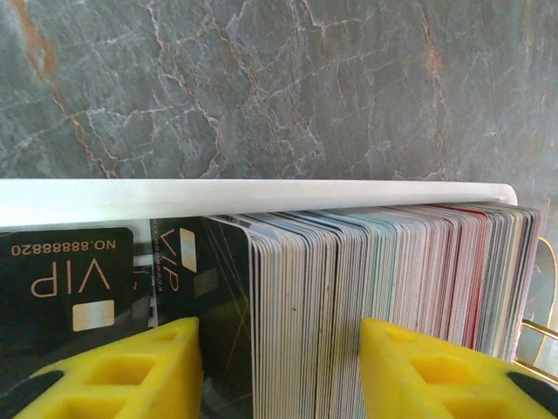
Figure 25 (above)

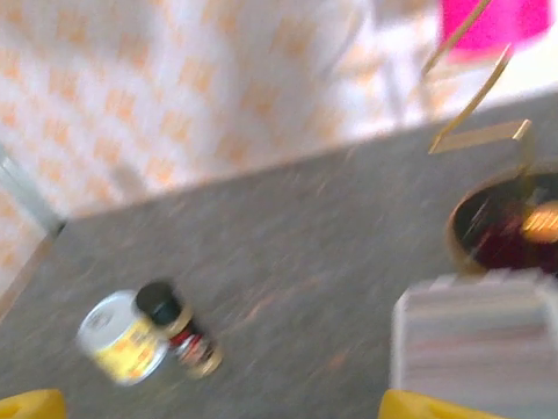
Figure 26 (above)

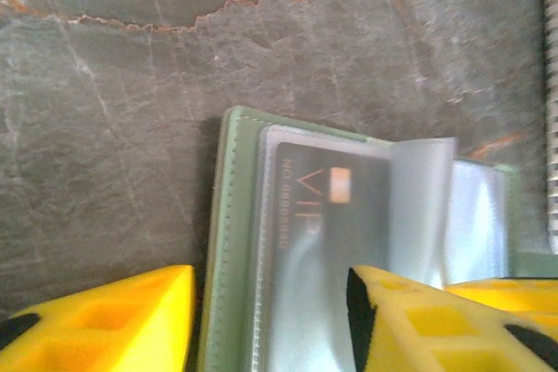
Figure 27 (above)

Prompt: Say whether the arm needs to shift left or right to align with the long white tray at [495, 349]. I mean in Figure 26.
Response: right

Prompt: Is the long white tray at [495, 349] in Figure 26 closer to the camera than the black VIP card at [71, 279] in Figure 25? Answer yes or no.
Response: no

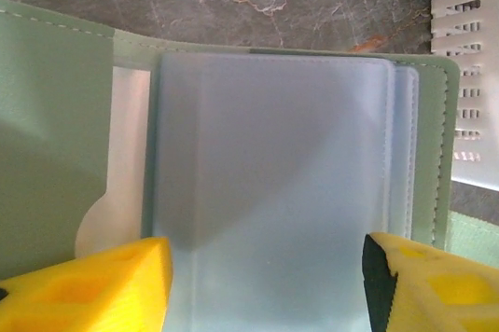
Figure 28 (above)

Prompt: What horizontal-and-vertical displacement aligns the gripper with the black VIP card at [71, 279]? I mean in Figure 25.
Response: left: 6.1 centimeters; up: 1.1 centimeters

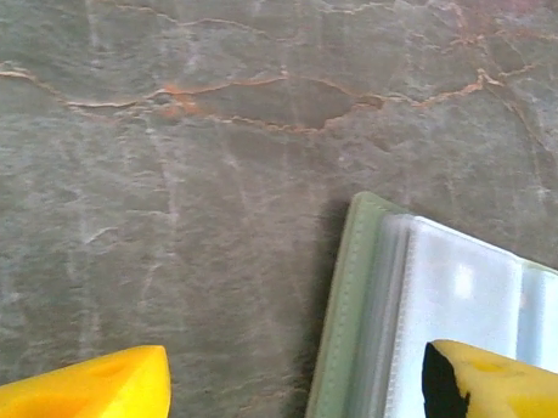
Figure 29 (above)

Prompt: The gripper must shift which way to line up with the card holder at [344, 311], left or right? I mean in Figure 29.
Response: right

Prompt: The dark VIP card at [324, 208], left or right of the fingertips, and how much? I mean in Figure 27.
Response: right: 1.8 centimeters

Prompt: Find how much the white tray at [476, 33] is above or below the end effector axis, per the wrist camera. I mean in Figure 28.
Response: up: 3.6 centimeters

